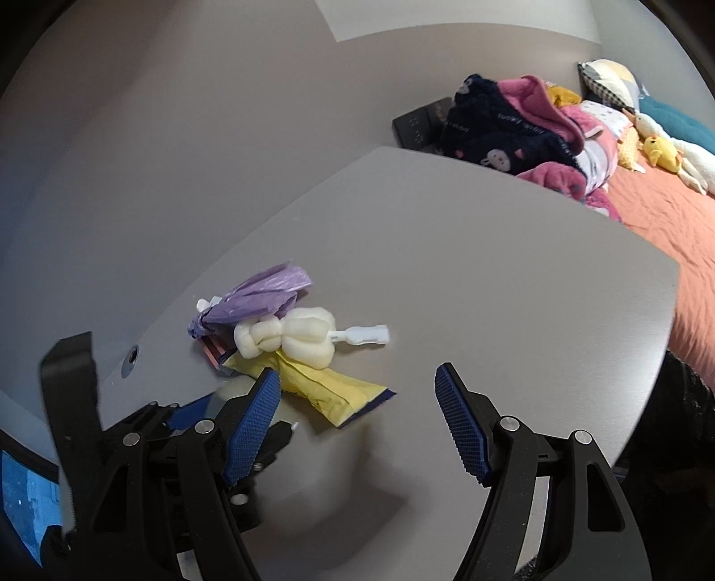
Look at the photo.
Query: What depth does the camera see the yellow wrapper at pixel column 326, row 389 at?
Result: 16.6 cm.
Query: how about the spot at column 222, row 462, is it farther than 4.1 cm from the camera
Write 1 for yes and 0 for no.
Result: 1
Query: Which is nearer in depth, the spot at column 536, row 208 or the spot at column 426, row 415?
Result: The spot at column 426, row 415.
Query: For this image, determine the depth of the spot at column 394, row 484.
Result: 13.9 cm.
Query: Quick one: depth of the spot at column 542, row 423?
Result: 12.7 cm.
